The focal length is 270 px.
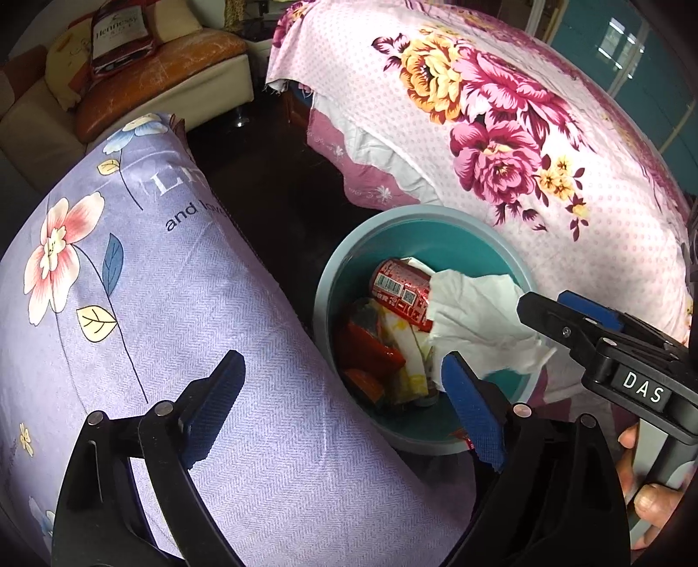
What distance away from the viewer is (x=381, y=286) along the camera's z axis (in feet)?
1.010

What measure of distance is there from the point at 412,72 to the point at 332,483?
0.433m

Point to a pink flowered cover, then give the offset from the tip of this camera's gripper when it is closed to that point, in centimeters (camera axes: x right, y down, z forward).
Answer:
(502, 144), offset (18.7, -19.7, 10.9)

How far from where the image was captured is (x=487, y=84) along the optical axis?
213mm

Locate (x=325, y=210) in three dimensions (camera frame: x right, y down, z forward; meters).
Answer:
(-0.050, -0.234, 0.838)

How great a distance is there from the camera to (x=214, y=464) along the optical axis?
121 millimetres

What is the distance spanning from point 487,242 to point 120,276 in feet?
1.154

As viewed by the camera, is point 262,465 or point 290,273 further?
point 290,273

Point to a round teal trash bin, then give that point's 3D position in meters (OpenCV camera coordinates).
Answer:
(331, 279), at (-0.008, -0.003, 0.223)

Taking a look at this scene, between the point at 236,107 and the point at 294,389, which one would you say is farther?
the point at 236,107

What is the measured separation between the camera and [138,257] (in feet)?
0.544

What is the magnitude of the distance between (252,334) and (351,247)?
0.122m

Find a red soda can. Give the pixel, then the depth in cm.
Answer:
(400,290), 29.6 cm

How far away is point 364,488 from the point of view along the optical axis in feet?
0.399

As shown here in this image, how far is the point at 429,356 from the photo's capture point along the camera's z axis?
27.2 cm

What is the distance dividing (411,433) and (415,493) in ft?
0.281

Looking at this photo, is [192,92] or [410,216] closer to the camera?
[410,216]

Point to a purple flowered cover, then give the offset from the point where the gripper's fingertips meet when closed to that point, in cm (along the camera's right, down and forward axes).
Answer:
[131,305], offset (-15.3, -1.9, 2.2)

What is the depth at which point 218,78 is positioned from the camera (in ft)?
2.087

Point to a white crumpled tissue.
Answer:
[476,325]

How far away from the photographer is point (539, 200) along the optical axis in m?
0.243

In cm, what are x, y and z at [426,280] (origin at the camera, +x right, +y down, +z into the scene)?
(9.6, -0.4, 29.2)

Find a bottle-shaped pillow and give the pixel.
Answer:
[118, 35]
